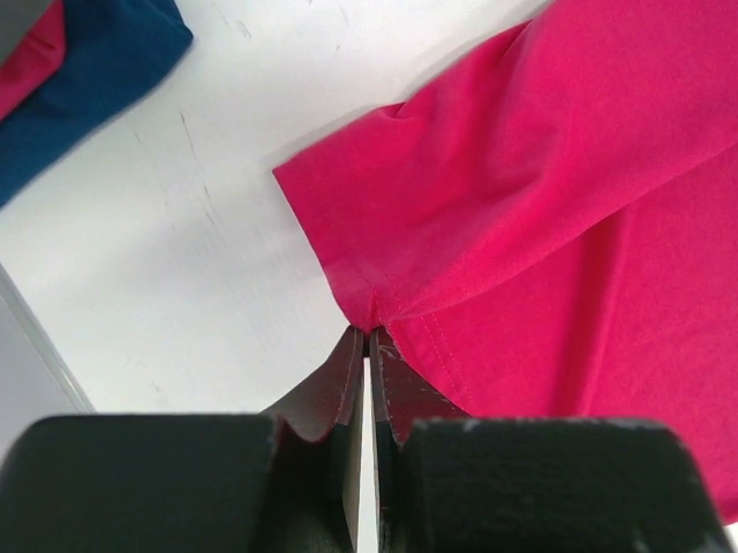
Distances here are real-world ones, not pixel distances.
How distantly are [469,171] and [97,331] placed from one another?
24.3 cm

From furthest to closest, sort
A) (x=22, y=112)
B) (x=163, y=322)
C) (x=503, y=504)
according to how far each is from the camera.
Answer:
(x=163, y=322), (x=22, y=112), (x=503, y=504)

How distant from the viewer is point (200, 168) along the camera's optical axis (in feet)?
0.804

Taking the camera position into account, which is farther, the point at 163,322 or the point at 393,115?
the point at 163,322

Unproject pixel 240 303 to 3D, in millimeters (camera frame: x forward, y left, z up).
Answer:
(264, 71, -8)

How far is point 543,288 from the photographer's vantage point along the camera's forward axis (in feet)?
0.779

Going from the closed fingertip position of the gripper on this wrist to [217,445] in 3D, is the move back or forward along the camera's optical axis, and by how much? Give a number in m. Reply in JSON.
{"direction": "back", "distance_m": 0.118}

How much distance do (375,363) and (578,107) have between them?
185 millimetres

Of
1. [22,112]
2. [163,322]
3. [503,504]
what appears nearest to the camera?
[503,504]

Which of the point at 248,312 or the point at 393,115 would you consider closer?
the point at 393,115

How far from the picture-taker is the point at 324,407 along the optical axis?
81 mm

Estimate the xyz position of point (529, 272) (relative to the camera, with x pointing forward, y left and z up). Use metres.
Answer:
(0.235, -0.090, 0.010)

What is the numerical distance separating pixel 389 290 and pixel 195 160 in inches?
5.02

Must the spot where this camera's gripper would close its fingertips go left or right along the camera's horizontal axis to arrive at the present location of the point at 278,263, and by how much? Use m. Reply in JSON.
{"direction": "left", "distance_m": 0.045}

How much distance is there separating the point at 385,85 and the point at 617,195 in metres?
0.130

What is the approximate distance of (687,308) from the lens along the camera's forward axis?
0.763 feet

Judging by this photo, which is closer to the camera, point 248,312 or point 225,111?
point 225,111

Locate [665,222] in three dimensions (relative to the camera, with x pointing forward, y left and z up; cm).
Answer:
(22.1, -15.6, 3.5)

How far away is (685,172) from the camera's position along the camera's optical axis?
214mm

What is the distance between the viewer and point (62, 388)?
29.6 centimetres

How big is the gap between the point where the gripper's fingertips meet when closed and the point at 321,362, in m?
0.124

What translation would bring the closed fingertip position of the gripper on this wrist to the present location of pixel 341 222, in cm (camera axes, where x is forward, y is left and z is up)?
(9.7, 0.9, 5.4)

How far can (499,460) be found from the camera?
3.0cm

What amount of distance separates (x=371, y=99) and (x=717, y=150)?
17.1 cm

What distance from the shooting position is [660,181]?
0.217m

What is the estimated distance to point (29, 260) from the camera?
0.892 ft

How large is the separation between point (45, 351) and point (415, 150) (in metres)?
0.264
